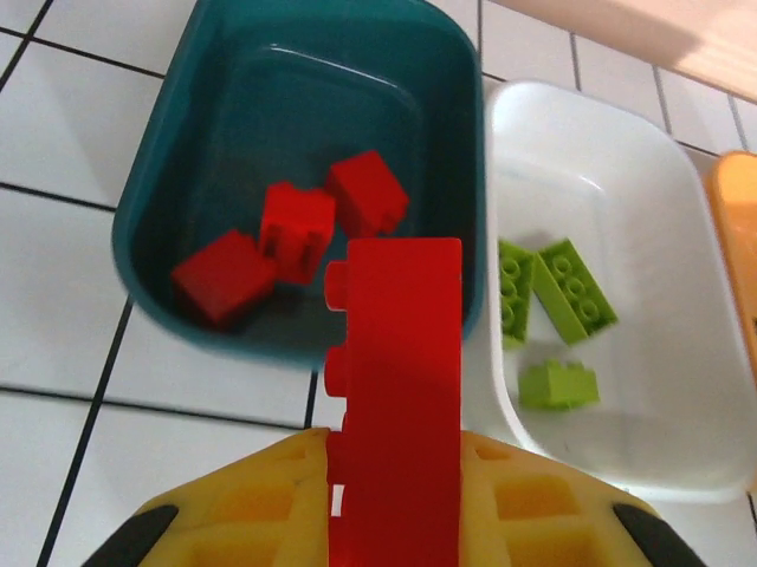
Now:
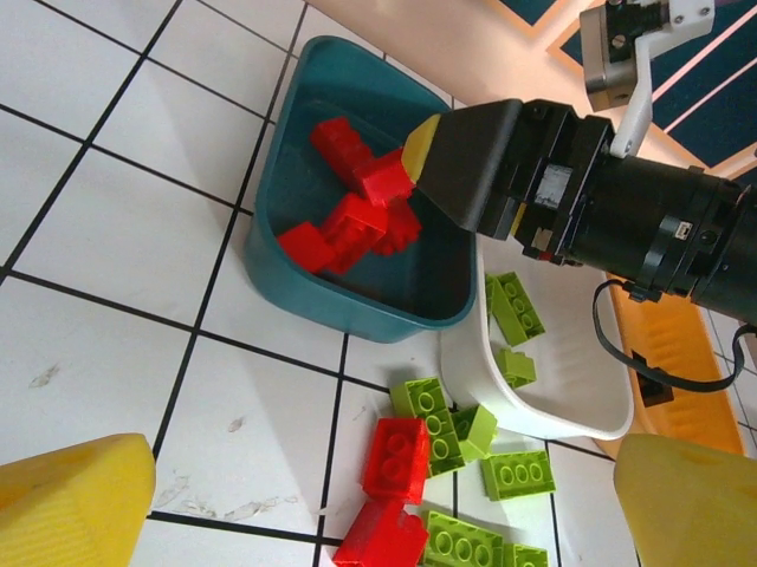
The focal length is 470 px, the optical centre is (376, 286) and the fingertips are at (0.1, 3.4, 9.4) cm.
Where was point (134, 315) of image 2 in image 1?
[10, 398]
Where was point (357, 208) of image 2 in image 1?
[287, 210]
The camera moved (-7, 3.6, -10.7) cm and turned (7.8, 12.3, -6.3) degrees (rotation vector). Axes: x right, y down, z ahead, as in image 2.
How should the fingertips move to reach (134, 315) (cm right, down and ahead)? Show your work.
In image 1: (10, 398)
Lens distortion: small
Without the rotation = (10, 398) rotated by (-7.8, -12.3, 6.3) degrees = (-230, 445)
Shift in x = -230 − 134 = -364 px
Pixels from centre = -230 − 376 = -606 px
Depth = (focal length × move right − pixels from centre × move ahead) ÷ shift = (470 × (-7) − (-606) × (-10.7)) ÷ (-364) = (-3290 − 6484.2) ÷ (-364) = -9774.2 ÷ (-364) = 26.9 cm
Right of the camera = (x − centre x) × depth ÷ focal length = (134 − 376) × 26.9 ÷ 470 = -13.9 cm
Down from the camera = (y − centre y) × depth ÷ focal length = (315 − 286) × 26.9 ÷ 470 = 1.7 cm
From the fingertips = (right, down, depth) − fingertips = (-13.9, 1.7, 26.9) − (0.1, 3.4, 9.4) = (-14.0, -1.7, 17.5) cm
Between the fingers? no
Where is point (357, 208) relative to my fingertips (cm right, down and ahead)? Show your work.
In image 1: (287, 210)
Lens distortion: small
Without the rotation = (287, 210) rotated by (-7.8, -12.3, 6.3) degrees = (185, 256)
Shift in x = 185 − 357 = -172 px
Pixels from centre = 185 − 376 = -191 px
Depth = (focal length × move right − pixels from centre × move ahead) ÷ shift = (470 × (-7) − (-191) × (-10.7)) ÷ (-172) = (-3290 − 2043.7) ÷ (-172) = -5333.7 ÷ (-172) = 31.0 cm
Right of the camera = (x − centre x) × depth ÷ focal length = (357 − 376) × 31.0 ÷ 470 = -1.3 cm
Down from the camera = (y − centre y) × depth ÷ focal length = (208 − 286) × 31.0 ÷ 470 = -5.1 cm
From the fingertips = (right, down, depth) − fingertips = (-1.3, -5.1, 31.0) − (0.1, 3.4, 9.4) = (-1.4, -8.5, 21.6) cm
Between the fingers? no
